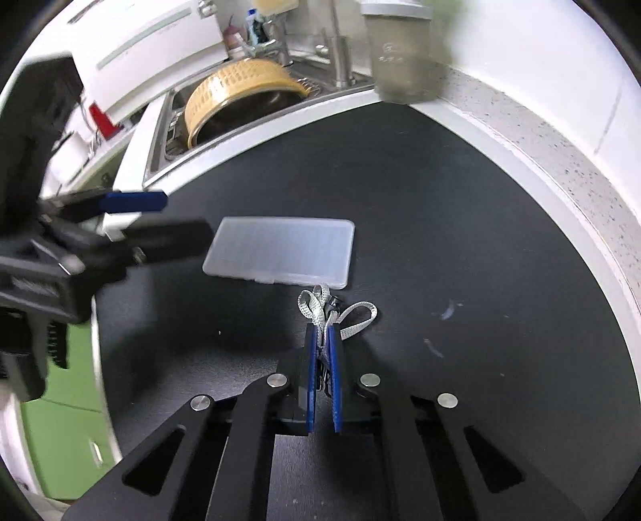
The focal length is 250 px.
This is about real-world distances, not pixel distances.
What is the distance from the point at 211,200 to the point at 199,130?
151mm

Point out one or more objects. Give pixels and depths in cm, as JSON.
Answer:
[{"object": "grey woven ribbon", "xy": [321, 306], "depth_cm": 14.6}]

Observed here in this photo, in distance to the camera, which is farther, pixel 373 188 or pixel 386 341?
pixel 373 188

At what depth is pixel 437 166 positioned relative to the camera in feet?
0.651

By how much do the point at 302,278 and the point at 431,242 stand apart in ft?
0.310

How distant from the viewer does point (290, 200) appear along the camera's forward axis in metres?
0.199

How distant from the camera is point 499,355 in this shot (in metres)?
0.120

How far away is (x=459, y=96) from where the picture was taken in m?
0.238

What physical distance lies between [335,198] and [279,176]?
0.063 metres

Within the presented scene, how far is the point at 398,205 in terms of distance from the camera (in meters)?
0.182

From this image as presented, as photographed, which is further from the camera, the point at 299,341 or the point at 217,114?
the point at 217,114

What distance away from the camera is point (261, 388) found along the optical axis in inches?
2.84

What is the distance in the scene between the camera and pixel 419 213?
176mm

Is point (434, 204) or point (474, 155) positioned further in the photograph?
point (474, 155)

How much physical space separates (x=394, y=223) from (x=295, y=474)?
18.1cm

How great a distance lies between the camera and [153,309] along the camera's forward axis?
0.170m

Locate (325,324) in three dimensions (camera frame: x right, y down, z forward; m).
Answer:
(0.001, 0.030, 0.141)

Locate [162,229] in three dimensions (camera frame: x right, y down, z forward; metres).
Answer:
(-0.067, -0.018, 0.086)
